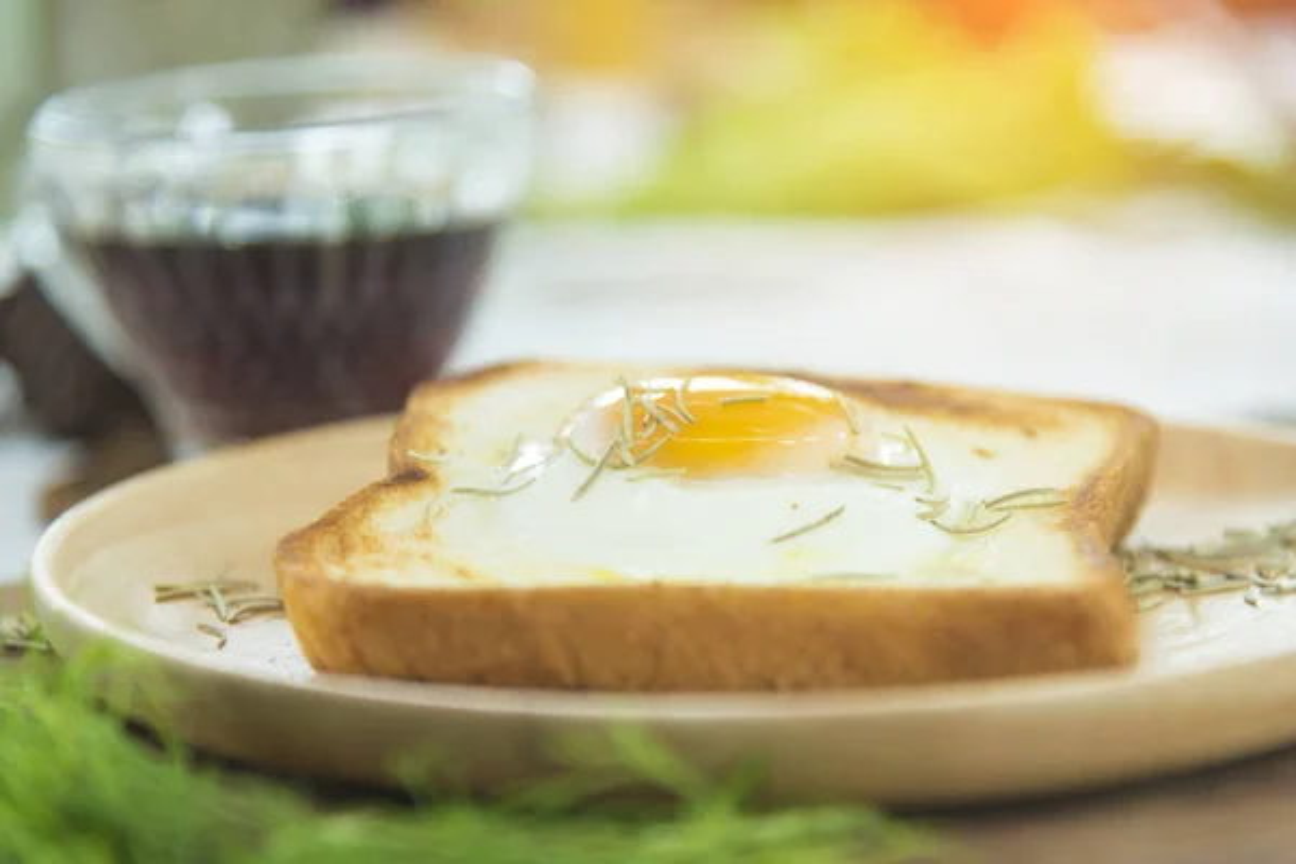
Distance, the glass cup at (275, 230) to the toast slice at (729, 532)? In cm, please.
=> approx 19.1 cm
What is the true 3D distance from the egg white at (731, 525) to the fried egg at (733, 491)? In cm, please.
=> About 1.1 cm, straight-line.
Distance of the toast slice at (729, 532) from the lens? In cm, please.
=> The toast slice at (729, 532) sits about 36.5 cm away.
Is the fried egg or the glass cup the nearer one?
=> the fried egg
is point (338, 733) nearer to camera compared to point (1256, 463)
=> Yes
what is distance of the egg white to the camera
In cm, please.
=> 36.7 cm from the camera.
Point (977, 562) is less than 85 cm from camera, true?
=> Yes
